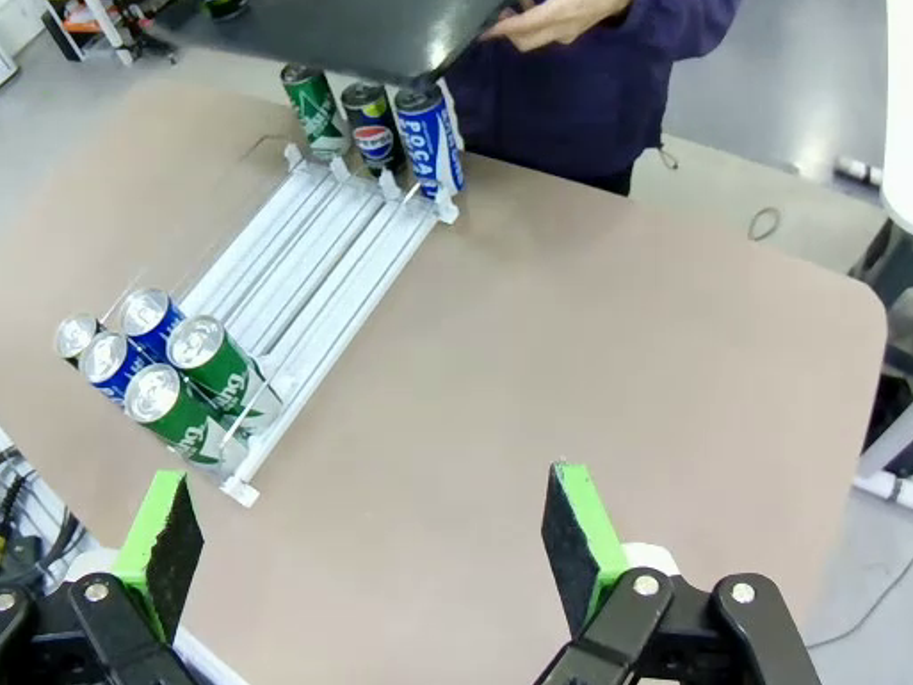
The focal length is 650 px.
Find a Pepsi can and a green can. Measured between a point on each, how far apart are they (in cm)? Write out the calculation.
Pepsi can: pixel (422, 109), depth: about 62.9 cm
Green can: pixel (161, 402), depth: about 47.7 cm
Gap in the image plane: about 34.0 cm
Depth gap = 62.9 - 47.7 = 15.2 cm
Distance = sqrt(gap in the image plane^2 + depth gap^2) = sqrt(34.0^2 + 15.2^2) = 37.2 cm
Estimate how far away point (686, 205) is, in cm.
173.2
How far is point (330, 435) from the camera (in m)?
0.584
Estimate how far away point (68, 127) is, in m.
2.817
